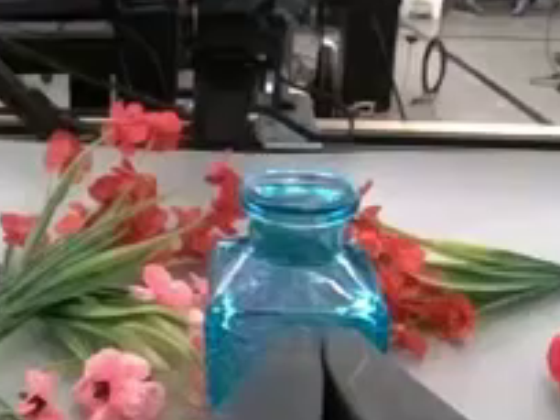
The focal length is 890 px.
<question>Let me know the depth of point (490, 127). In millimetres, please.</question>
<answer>Roughly 861 mm</answer>
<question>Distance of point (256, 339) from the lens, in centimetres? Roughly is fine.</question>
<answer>Roughly 31 cm</answer>
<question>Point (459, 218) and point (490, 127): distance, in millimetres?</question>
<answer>Roughly 232 mm</answer>
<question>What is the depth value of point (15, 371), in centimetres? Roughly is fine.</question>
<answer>Roughly 43 cm</answer>
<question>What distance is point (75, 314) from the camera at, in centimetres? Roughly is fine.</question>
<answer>Roughly 45 cm</answer>
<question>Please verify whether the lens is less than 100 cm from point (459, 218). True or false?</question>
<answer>True</answer>
